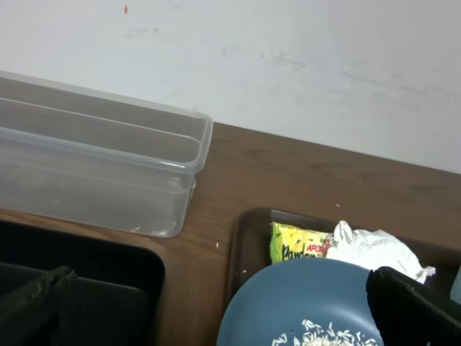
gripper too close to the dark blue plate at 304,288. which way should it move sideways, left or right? left
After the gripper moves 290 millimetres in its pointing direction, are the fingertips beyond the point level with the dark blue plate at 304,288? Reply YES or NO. YES
